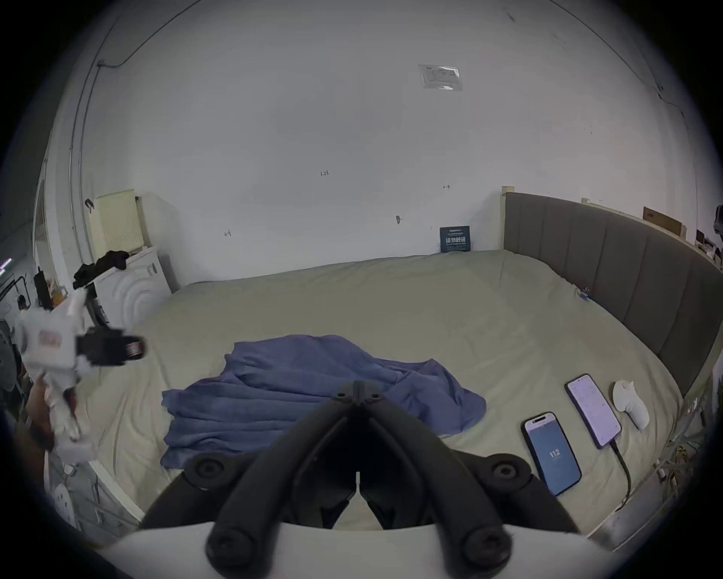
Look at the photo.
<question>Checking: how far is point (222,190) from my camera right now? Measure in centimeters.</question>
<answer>about 96.2 cm</answer>
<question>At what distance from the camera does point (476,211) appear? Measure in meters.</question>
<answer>about 1.000 m</answer>
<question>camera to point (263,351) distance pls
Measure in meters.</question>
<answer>about 0.478 m</answer>
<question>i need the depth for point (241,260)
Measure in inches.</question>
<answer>about 44.8 in</answer>
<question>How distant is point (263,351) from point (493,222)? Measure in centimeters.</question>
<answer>about 123.5 cm</answer>
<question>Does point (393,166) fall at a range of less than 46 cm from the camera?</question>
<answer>no</answer>
